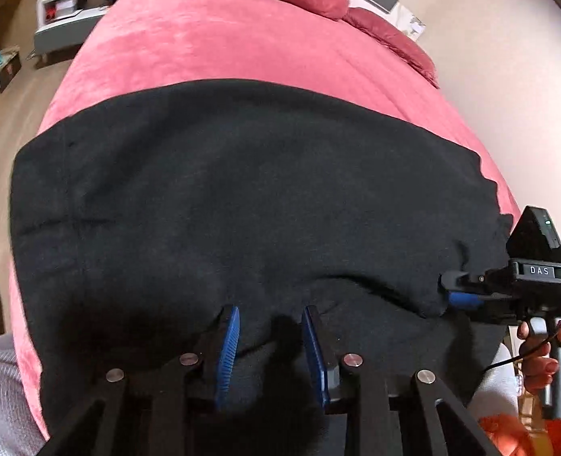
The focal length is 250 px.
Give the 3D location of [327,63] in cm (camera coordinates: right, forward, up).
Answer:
(8.9, 38.9, 30.8)

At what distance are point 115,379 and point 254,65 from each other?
35.7 cm

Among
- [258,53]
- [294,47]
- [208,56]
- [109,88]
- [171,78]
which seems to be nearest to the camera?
[109,88]

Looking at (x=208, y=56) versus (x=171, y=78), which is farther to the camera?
(x=208, y=56)

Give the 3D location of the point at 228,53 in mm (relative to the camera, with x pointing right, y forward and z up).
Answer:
(-69, 283, 246)

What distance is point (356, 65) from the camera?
473mm

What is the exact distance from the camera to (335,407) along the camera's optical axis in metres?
0.063

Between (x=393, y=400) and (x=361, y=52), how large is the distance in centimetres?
81.6

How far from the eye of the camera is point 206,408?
0.059 meters

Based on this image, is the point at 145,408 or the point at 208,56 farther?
the point at 208,56

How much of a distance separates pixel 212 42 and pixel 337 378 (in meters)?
0.414

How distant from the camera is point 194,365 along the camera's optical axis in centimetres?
7.2

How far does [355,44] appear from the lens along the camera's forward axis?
25.03 inches

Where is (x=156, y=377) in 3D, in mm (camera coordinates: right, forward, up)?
(-40, 64, -48)

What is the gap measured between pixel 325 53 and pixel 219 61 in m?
0.279

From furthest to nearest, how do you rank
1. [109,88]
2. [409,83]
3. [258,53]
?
[409,83] > [258,53] > [109,88]

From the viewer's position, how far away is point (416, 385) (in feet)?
0.200

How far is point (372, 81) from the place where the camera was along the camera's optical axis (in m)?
0.453

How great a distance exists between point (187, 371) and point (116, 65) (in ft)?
1.089

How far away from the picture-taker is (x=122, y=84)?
0.195 m

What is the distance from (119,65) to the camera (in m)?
0.208

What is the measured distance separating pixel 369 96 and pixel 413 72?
86.9 cm

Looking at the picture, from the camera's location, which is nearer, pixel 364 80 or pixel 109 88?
pixel 109 88
